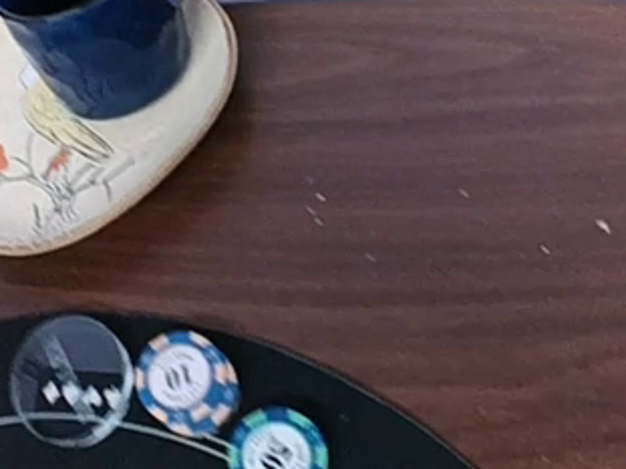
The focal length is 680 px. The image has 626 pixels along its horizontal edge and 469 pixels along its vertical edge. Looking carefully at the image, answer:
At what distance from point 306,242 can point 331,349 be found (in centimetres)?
5.4

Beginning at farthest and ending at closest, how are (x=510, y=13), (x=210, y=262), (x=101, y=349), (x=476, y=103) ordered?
1. (x=510, y=13)
2. (x=476, y=103)
3. (x=210, y=262)
4. (x=101, y=349)

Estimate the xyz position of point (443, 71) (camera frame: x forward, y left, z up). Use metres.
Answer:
(0.358, -0.070, 0.088)

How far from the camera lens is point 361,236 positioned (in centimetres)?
31.8

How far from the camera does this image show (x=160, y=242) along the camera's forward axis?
1.086 ft

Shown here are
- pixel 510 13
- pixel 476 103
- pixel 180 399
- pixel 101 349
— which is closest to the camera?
pixel 180 399

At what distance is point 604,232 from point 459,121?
0.307ft

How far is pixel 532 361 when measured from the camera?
0.913 ft

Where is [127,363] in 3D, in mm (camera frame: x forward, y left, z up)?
(297, 84, -57)

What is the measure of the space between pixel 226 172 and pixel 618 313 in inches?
7.94

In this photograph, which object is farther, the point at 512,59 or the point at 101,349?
the point at 512,59

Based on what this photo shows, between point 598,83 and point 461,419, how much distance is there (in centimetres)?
19.7

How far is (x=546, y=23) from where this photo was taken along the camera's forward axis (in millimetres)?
367

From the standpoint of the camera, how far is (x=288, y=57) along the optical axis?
0.377 meters

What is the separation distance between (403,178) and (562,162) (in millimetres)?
80

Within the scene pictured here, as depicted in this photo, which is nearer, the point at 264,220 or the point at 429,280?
the point at 429,280

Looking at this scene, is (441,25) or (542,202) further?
(441,25)

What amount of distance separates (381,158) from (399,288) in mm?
71

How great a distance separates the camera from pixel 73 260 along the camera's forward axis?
0.334 metres

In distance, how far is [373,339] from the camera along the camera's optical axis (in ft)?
0.963

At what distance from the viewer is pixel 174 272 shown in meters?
0.323

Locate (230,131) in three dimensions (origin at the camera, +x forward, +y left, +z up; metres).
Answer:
(0.358, 0.044, 0.054)

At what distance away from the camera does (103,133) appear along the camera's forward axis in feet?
1.168
